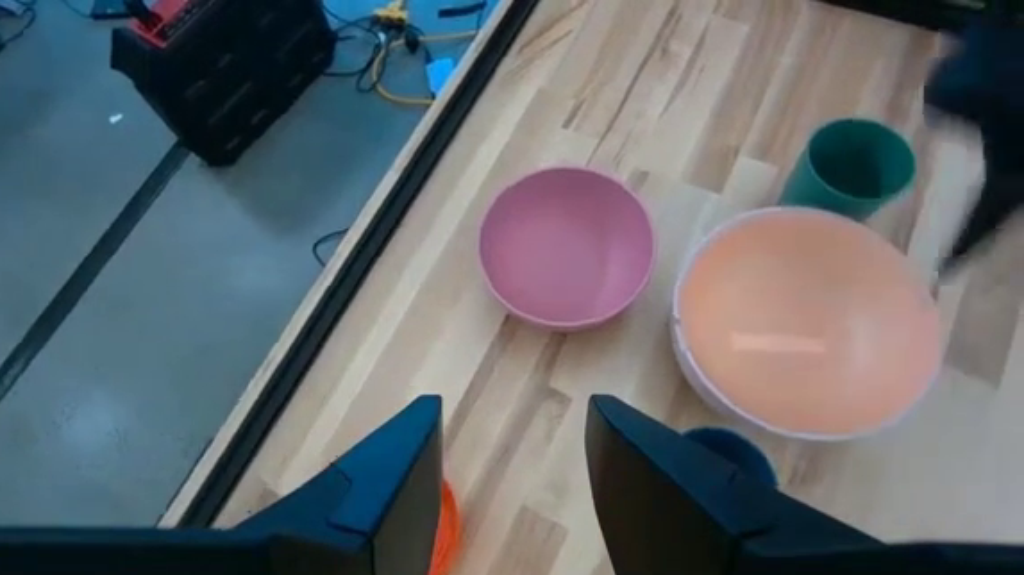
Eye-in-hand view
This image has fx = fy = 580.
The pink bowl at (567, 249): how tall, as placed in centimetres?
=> It stands 5.9 centimeters high.
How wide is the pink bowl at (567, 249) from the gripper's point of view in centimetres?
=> Just about 14.9 centimeters.
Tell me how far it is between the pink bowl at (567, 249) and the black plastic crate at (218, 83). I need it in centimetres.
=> Somewhere around 124.4 centimeters.
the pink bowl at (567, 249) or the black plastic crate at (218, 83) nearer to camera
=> Going with the pink bowl.
